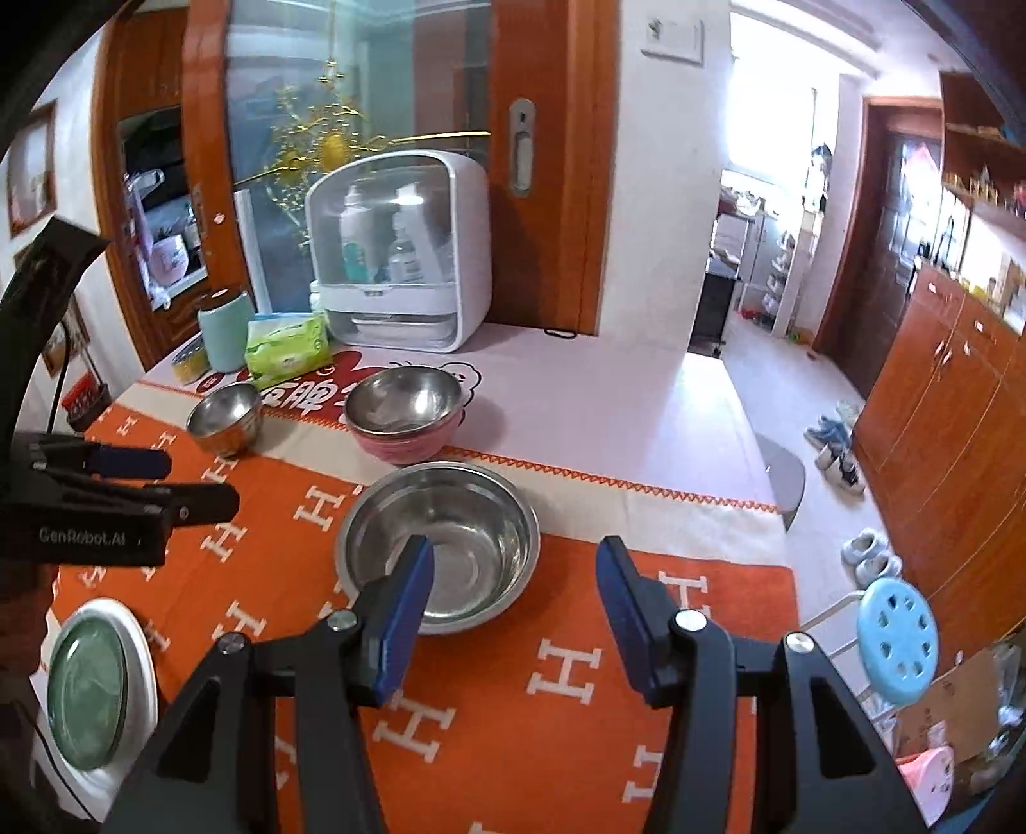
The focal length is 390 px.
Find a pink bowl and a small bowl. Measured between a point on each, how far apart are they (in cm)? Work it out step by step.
Pink bowl: at (422, 447), depth ~ 35.4 cm
Small bowl: at (236, 424), depth ~ 36.2 cm
Gap across the image ~ 22.9 cm
Depth gap = 36.2 - 35.4 = 0.8 cm
Straight-line distance = sqrt(gap across the image**2 + depth gap**2) = sqrt(22.9**2 + 0.8**2) = 22.9 cm
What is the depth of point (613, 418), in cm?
45.9
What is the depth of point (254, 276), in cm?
62.6
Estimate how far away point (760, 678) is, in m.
0.062
